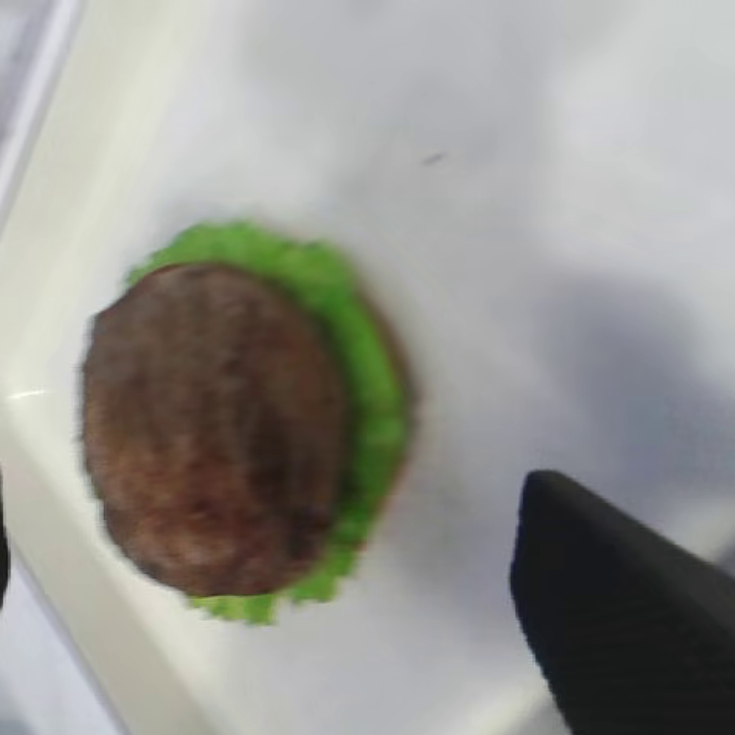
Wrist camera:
Input: Is the brown meat patty at column 215, row 426 still farther away than 0.038 m along the line the tool tip is pointing?
Output: yes
Input: In which lateral direction, left or right, does the brown meat patty at column 215, row 426 sit relative to the gripper? Tell me briefly.
Output: The brown meat patty at column 215, row 426? left.
